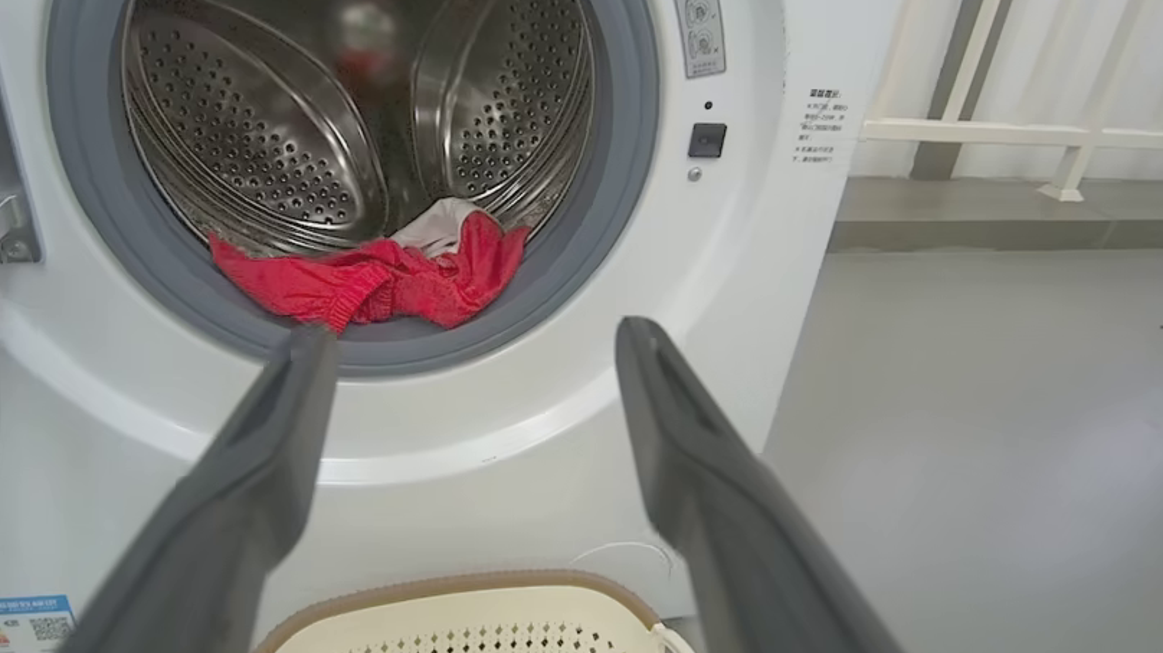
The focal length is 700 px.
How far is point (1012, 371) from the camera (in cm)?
110.7
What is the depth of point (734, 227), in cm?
46.4
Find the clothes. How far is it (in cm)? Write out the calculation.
Pixel: (369, 278)
Edge pixels: (240, 289), (521, 262)
Span in pixels = √((521 - 240)² + (289 - 262)²) = 282 px
True span ≈ 19.5 cm
Depth = focal length × true span / span in pixels = 700 × 19.5 / 282 = 48.4 cm
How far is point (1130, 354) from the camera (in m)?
1.175
